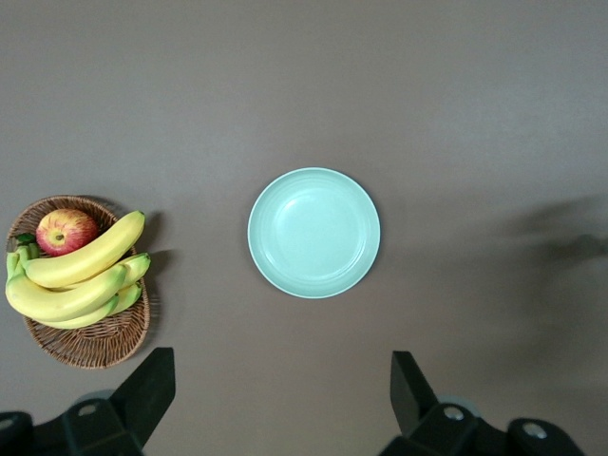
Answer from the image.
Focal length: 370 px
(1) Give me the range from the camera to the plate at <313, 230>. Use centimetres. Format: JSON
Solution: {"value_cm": 57.0}
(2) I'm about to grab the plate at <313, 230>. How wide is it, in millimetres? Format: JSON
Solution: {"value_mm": 197}
